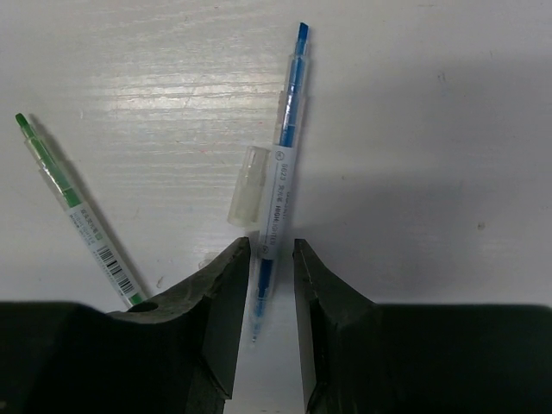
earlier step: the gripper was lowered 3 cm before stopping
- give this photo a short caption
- gripper over a blue pen
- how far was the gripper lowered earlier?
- 3 cm
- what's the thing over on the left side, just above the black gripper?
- a green pen
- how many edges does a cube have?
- a cube has 12 edges.
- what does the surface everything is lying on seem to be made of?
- white painted wood
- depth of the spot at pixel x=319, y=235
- Around 14.6 centimetres.
